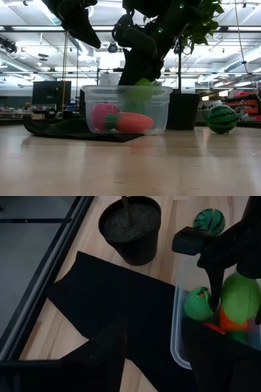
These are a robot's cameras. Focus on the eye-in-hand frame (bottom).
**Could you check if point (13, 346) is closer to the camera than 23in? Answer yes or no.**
Yes

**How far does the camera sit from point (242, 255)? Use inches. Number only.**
5.6

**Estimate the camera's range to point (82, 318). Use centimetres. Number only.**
36.8

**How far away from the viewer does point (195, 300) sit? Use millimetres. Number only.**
242

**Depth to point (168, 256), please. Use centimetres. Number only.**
39.6

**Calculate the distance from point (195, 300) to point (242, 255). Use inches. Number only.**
4.2

